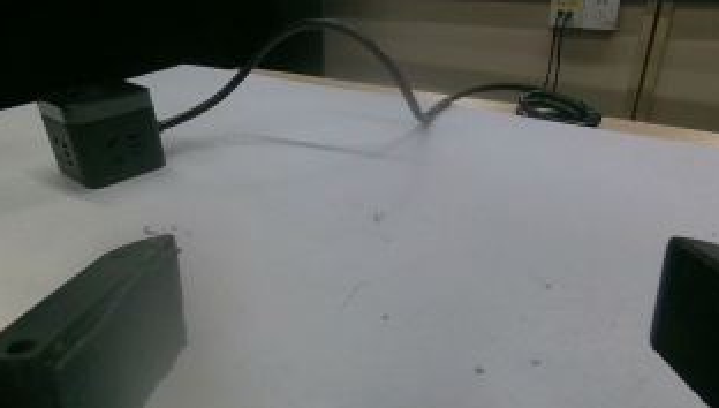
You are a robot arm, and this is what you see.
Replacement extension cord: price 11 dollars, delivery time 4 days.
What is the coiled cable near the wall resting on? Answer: The far edge of the table
How far off is pixel (443, 139) from whoever took this picture? A rough figure will do. Spell it out. Answer: Sixteen inches
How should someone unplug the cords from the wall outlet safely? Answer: Grip the plugs, don't pull the cords
I need to know if the cube near (100, 132) is closer than 8.8 inches to the camera. True or false? Answer: False
Does pixel (358, 213) appear closer to the camera than pixel (72, 178) in this picture? True or false? Answer: True
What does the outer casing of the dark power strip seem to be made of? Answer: Hard plastic
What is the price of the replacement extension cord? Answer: The replacement extension cord costs 11 dollars.
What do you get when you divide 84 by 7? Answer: Dividing 84 by 7 gives 12.
In three-dimensional space, how far apart are the cube near (100, 132) and pixel (203, 17)? A rough figure will do. Spell it out. Answer: Thirty-nine inches
